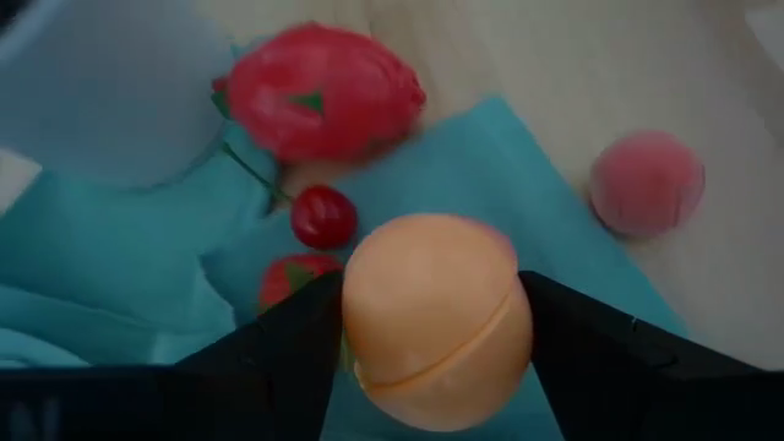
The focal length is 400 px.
Starting at the camera, which would the arm touch after the shorter straight move, the cherry @ (324, 217) or the round orange fruit @ (436, 321)?
the round orange fruit

With fake shallow focus locked on the nearest part of the scene, which of the cherry @ (324, 217) or the round orange fruit @ (436, 321) would look softer?
the cherry

